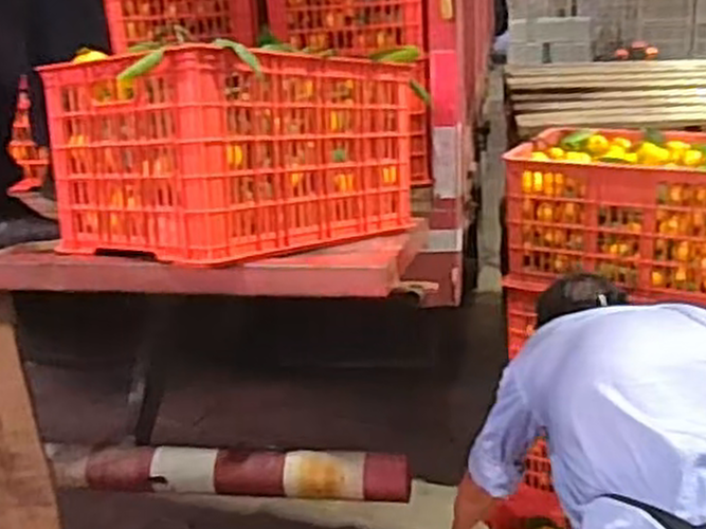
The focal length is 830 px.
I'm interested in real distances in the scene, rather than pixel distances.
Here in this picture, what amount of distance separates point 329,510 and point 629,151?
1.474 metres

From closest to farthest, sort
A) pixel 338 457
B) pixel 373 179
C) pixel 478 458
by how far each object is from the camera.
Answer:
1. pixel 373 179
2. pixel 478 458
3. pixel 338 457

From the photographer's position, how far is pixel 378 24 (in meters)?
1.641

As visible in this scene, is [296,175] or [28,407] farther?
[28,407]

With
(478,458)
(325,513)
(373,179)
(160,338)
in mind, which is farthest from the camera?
(325,513)

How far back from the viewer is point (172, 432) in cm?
237.5

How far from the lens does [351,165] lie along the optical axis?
1243mm

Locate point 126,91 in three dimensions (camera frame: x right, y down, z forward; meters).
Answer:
(-0.293, -0.224, 1.067)

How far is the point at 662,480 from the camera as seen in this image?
91.5 cm

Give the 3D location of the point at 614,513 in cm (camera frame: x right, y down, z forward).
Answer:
(29.7, 28.3, 94.0)

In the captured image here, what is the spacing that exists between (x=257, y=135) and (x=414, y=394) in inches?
66.24

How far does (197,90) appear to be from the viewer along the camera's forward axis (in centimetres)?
99.6

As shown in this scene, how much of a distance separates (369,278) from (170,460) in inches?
43.67

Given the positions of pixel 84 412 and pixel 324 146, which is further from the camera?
pixel 84 412

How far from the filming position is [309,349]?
2479mm

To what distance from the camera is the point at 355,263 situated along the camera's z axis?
105.1 centimetres

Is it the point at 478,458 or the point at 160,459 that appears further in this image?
the point at 160,459

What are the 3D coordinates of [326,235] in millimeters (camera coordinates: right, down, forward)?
(-39, -42, 1204)

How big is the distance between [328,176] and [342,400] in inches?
56.90

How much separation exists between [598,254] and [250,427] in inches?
49.29

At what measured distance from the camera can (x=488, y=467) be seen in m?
1.411

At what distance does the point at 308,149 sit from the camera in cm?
115.8

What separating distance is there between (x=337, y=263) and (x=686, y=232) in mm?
812
